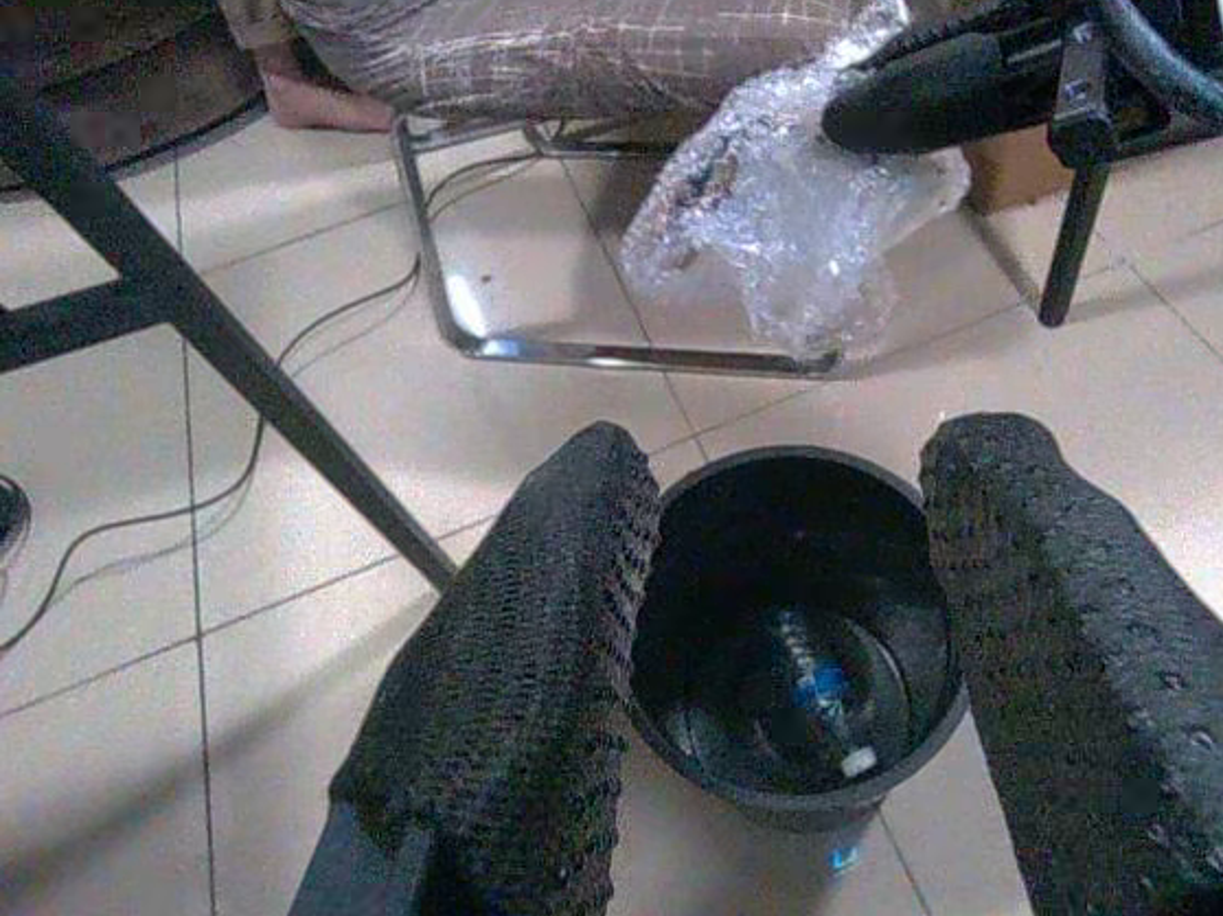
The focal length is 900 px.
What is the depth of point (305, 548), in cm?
92.1
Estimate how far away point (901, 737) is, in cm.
72.9
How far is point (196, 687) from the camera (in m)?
0.854
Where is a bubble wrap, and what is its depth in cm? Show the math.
Location: (801, 215)
Edge pixels: (720, 108), (917, 227)
Apparent size = sqrt((917 - 720)**2 + (227 - 108)**2) = 230 px
Actual size ~ 7.2 cm
Distance from the camera = focal length * actual size / apparent size = 900 * 7.2 / 230 = 28.2 cm
